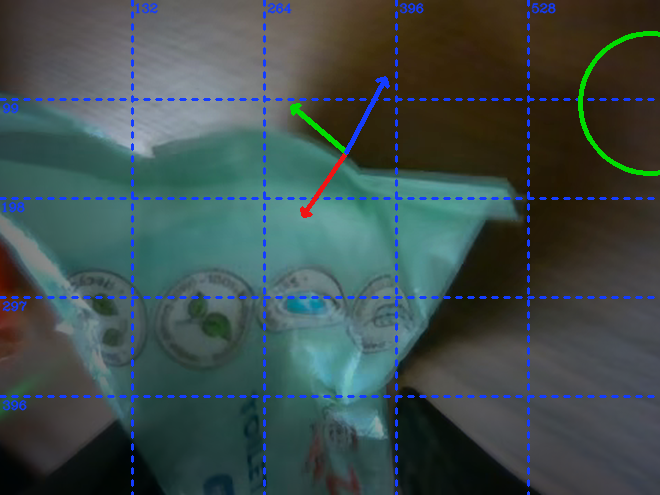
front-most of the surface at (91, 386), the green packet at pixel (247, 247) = green packet at pixel (247, 247)
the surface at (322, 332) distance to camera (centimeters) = 7.3
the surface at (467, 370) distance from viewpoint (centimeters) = 9.6
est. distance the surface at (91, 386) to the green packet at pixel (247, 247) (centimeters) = 16.8
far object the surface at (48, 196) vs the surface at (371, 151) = surface at (371, 151)
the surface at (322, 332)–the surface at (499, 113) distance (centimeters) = 4.4
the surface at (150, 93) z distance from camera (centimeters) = 9.8
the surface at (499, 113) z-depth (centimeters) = 7.1
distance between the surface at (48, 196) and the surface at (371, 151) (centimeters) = 5.4
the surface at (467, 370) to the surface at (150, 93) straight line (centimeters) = 9.2
